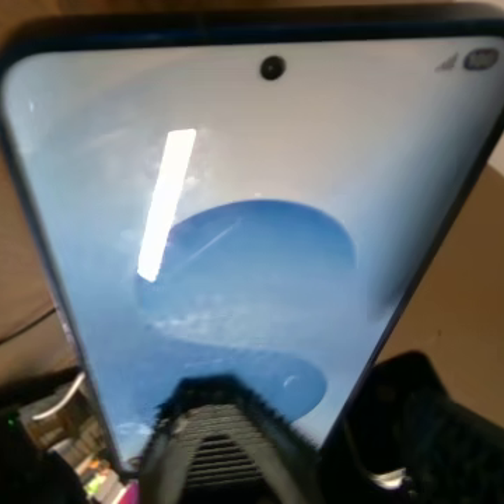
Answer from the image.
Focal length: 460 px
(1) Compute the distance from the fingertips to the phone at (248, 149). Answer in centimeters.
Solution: It measures 5.7 cm.
